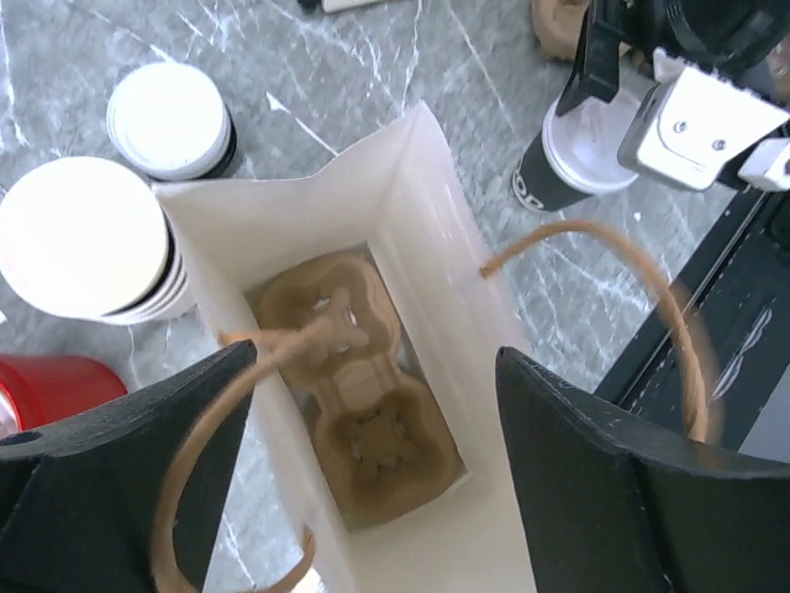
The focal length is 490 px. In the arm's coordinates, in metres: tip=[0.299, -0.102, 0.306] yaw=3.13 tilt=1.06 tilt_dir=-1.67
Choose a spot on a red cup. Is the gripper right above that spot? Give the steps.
Red cup: pixel (47, 389)
Going straight down, the gripper lands at: (342, 373)
Error right in the image: about -0.184 m
Error up in the image: about -0.014 m
Image right, in the arm's axes = (cos(yaw), sin(yaw)) = (cos(3.13), sin(3.13)) = (-1.000, 0.012)
Image up, in the arm's axes = (-sin(yaw), cos(yaw)) = (-0.012, -1.000)
Move = error right * image right + error up * image up = -0.184 * (-1.000, 0.012) + (-0.014) * (-0.012, -1.000) = (0.184, 0.012) m
Goal = tip + move = (0.299, -0.102) + (0.184, 0.012) = (0.483, -0.090) m
Distance to move = sqrt(0.184^2 + 0.012^2) = 0.184 m
Lined up (within 0.02 m)? 0.184 >= 0.02, so no
